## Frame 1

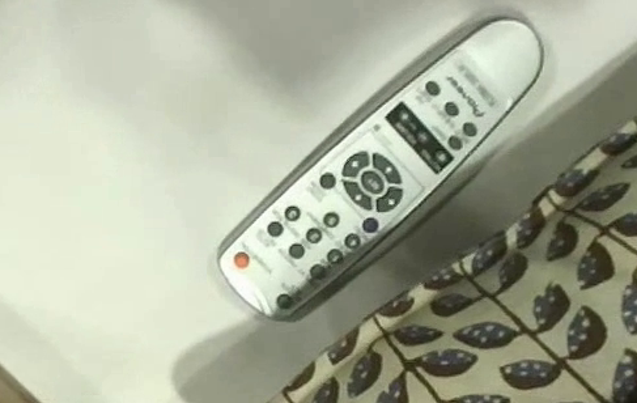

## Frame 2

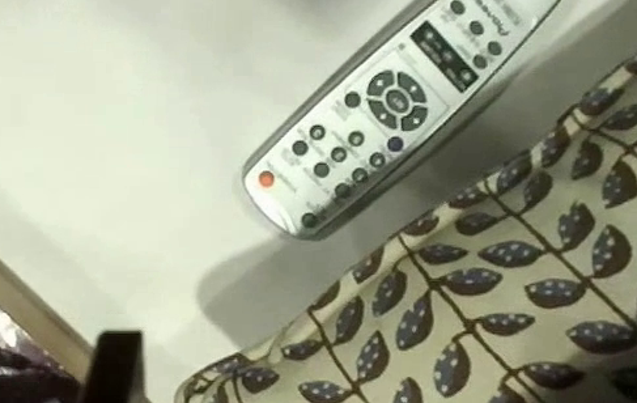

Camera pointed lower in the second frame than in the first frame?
Yes.
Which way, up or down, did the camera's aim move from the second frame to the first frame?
Up.
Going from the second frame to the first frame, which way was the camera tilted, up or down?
Up.
